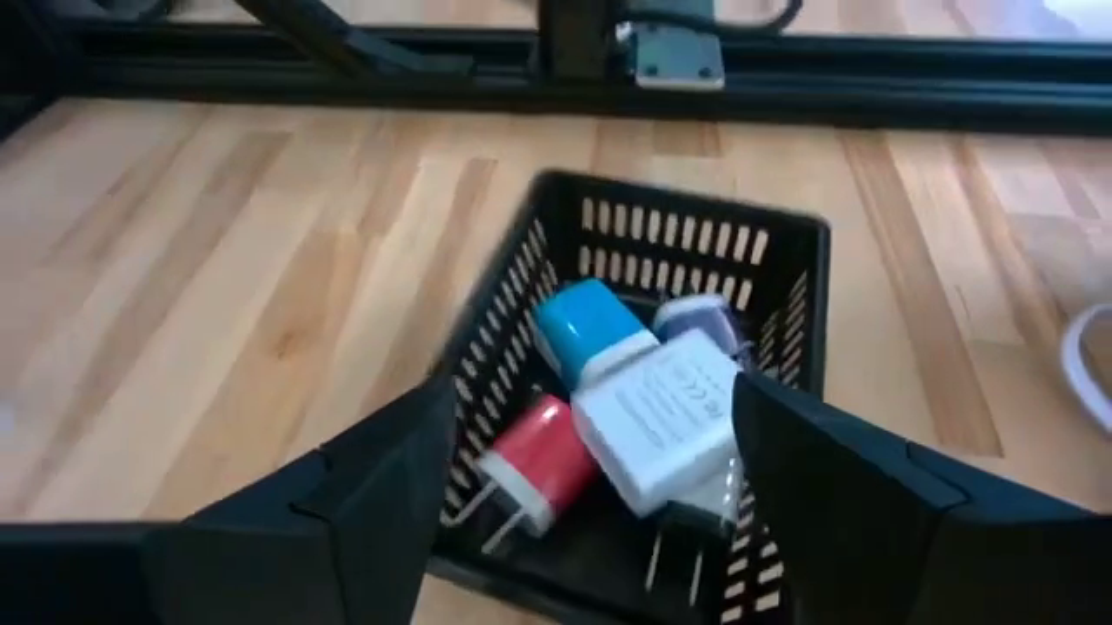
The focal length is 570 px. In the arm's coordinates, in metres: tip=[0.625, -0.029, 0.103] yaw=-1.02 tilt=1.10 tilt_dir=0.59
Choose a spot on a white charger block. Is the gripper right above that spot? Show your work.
White charger block: pixel (669, 426)
Going straight down, the gripper lands at: (608, 563)
Error right in the image ≈ 0.020 m
Error up in the image ≈ 0.027 m
Image right, in the arm's axes = (cos(yaw), sin(yaw)) = (cos(-1.02), sin(-1.02)) = (0.523, -0.852)
Image up, in the arm's axes = (-sin(yaw), cos(yaw)) = (0.852, 0.523)
Move = error right · image right + error up · image up = 0.020 · (0.523, -0.852) + 0.027 · (0.852, 0.523) = (0.033, -0.003) m
Goal = tip + move = (0.625, -0.029) + (0.033, -0.003) = (0.658, -0.032) m
Length of the move = √(0.033² + (-0.003)²) = 0.033 m
Lined up (within 0.02 m)? 0.033 ≥ 0.02, so no
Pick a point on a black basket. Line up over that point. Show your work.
Black basket: pixel (791, 261)
Going straight down, the gripper lands at: (608, 563)
Error right in the image ≈ 0.076 m
Error up in the image ≈ 0.099 m
Image right, in the arm's axes = (cos(yaw), sin(yaw)) = (cos(-1.02), sin(-1.02)) = (0.523, -0.852)
Image up, in the arm's axes = (-sin(yaw), cos(yaw)) = (0.852, 0.523)
Move = error right · image right + error up · image up = 0.076 · (0.523, -0.852) + 0.099 · (0.852, 0.523) = (0.124, -0.013) m
Goal = tip + move = (0.625, -0.029) + (0.124, -0.013) = (0.749, -0.042) m
Length of the move = √(0.124² + (-0.013)²) = 0.125 m
Lined up already (within 0.02 m)? 0.125 ≥ 0.02, so no
